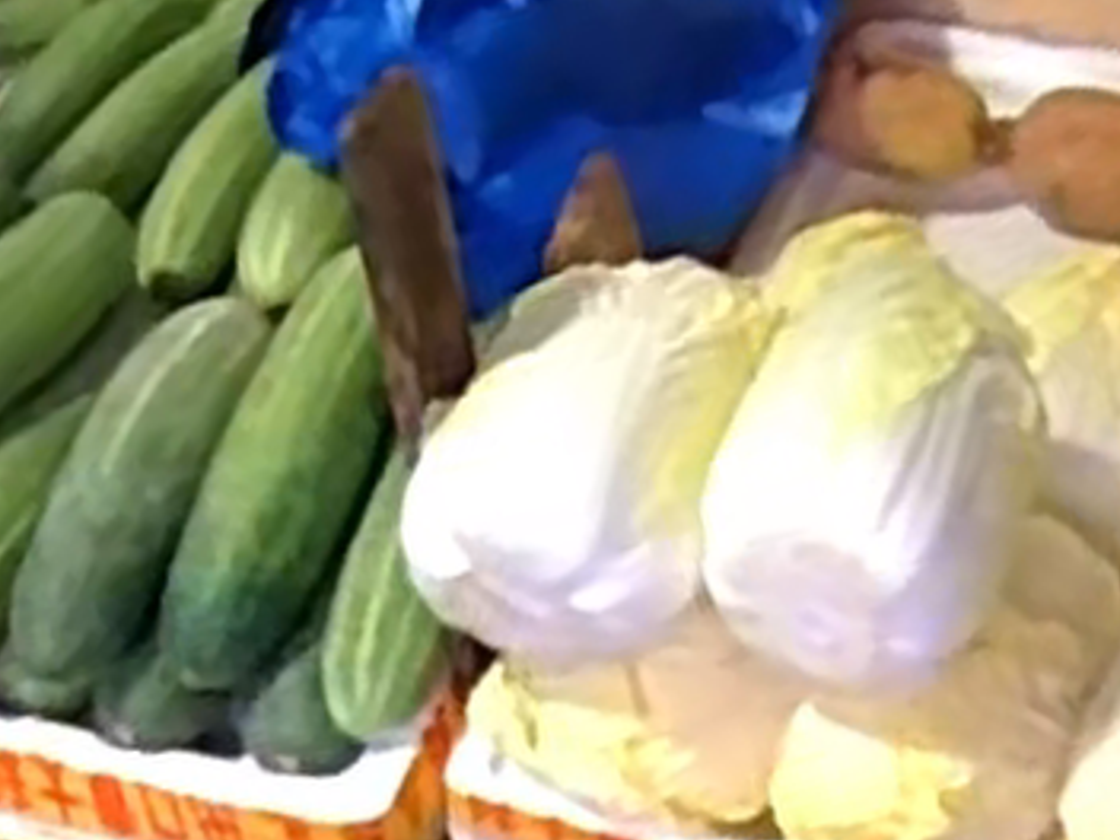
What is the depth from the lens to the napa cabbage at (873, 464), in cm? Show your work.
Edges: (885, 233), (882, 697)
True span across the view ~ 16.3 cm
Span in pixels = sqrt((885 - 882)**2 + (697 - 233)**2) = 464 px
Focal length ~ 2370 px
Depth = focal length * true span / span in pixels = 2370 * 16.3 / 464 = 83.3 cm
